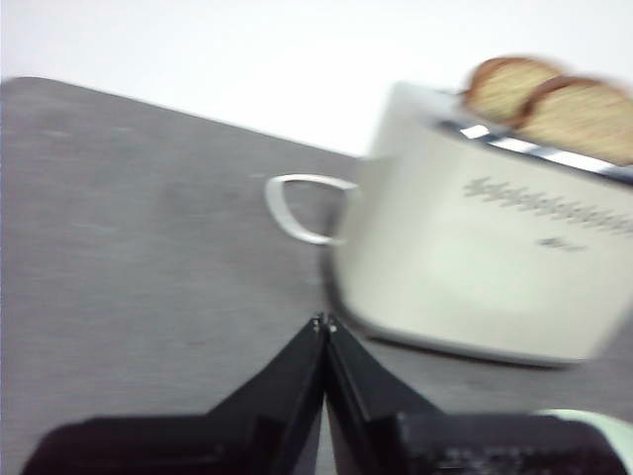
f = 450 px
Question: How far to the side of the end effector does the bread at (504, 81) lie?
Answer: 14.6 cm to the right.

Question: Based on the wrist camera image, which vertical direction must the end effector shift to point directly at the bread at (504, 81)?
Answer: Up.

Question: What forward distance along the gripper's axis separates the fingertips from the bread at (504, 81)?
Answer: 27.0 cm.

